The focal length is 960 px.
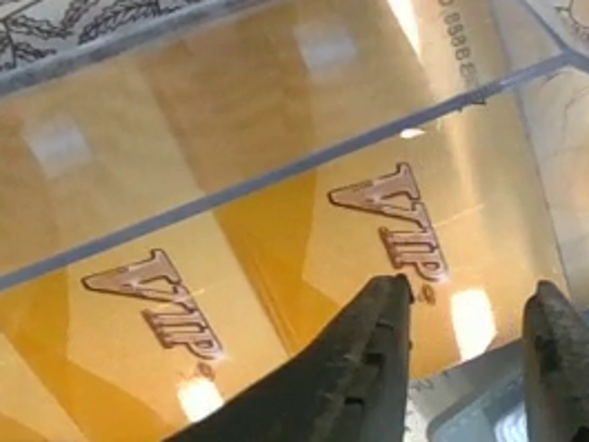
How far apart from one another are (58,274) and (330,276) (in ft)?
0.163

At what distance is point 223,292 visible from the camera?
0.191 m

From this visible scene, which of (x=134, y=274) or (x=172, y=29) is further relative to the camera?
(x=134, y=274)

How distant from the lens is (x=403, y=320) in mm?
128

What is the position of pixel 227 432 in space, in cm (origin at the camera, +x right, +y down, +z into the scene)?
(-0.6, 1.9, 8.9)

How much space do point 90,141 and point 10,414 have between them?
2.42 inches

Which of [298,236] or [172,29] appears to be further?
[298,236]

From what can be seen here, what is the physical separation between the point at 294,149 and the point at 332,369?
0.260 ft

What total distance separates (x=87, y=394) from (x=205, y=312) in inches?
1.14

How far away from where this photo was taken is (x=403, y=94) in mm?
174

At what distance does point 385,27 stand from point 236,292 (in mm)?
59

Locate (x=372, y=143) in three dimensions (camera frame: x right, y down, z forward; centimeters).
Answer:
(1.5, -1.4, 17.7)

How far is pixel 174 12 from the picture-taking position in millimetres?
163

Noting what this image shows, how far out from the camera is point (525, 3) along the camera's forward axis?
163 millimetres

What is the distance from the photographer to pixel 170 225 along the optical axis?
18.3 centimetres

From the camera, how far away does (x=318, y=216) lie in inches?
7.24

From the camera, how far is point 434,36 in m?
0.169

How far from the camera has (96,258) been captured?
0.186 meters

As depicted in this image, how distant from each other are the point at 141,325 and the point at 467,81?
78 mm

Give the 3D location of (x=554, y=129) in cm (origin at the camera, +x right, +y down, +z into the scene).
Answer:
(5.0, -1.8, 17.9)
